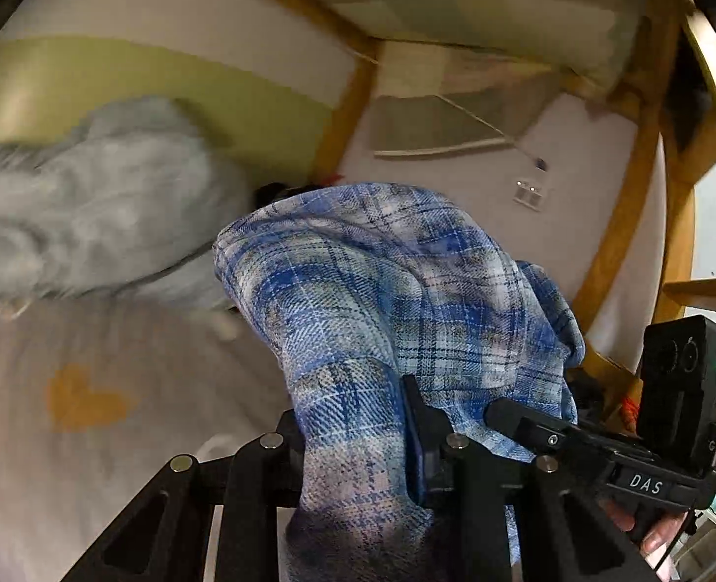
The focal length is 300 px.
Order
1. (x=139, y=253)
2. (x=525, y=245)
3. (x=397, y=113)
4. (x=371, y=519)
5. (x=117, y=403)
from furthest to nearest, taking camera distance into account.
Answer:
(x=397, y=113) > (x=525, y=245) > (x=139, y=253) > (x=117, y=403) > (x=371, y=519)

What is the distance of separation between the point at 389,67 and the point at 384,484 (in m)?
1.161

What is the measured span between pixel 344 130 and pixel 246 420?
1065 mm

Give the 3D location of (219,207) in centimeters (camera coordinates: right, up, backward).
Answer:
(-26.8, 16.5, -52.8)

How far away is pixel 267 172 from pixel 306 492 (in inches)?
42.28

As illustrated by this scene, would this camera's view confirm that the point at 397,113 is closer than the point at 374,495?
No

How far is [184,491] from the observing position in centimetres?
5.1

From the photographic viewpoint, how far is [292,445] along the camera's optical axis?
0.072 meters

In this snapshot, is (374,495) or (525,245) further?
(525,245)

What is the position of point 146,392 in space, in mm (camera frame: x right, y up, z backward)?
(-292, -135, -326)

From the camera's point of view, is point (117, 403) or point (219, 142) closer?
point (117, 403)

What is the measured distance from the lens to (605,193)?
55.7 centimetres

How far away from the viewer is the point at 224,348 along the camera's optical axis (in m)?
0.476

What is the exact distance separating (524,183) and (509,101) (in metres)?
0.239

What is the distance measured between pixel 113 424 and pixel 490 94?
1.056 meters

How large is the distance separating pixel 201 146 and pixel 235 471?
22.36 inches

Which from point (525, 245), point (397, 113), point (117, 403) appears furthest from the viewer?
point (397, 113)

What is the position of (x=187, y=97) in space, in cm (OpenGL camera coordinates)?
(-49.0, 56.4, -63.9)

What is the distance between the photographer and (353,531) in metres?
0.056

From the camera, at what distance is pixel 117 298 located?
0.445 m

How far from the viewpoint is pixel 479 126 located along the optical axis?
691mm

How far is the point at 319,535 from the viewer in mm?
57

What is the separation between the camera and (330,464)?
2.61 inches
